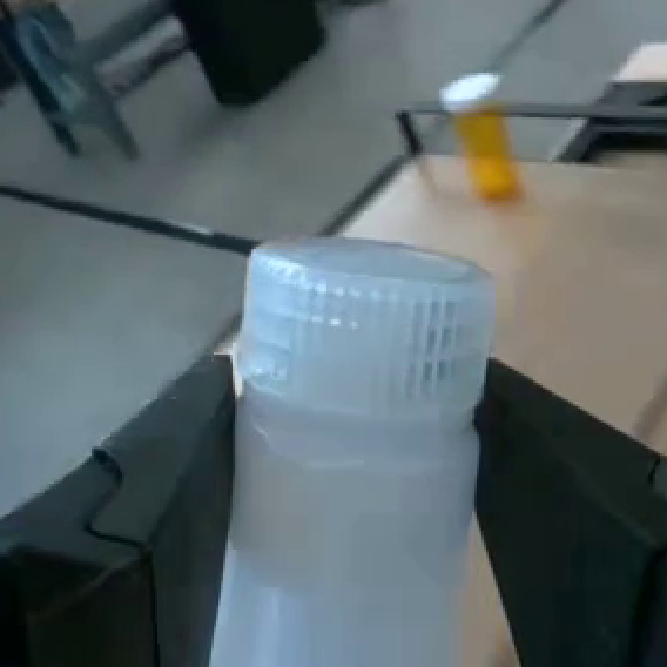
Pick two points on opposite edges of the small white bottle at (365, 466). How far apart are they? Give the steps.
Physical size ≈ 2.8 cm
Edges: (238, 456), (472, 476)
Size in pixels = √((472 - 238)² + (476 - 456)²) = 235 px
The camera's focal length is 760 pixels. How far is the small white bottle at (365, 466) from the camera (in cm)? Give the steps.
Depth = focal length × physical size / size in pixels = 760 × 2.8 / 235 = 9.1 cm
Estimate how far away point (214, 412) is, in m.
0.086
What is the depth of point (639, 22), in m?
2.545
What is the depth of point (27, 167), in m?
3.843
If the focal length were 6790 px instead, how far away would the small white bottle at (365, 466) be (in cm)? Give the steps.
Depth = focal length × physical size / size in pixels = 6790 × 2.8 / 235 = 80.9 cm
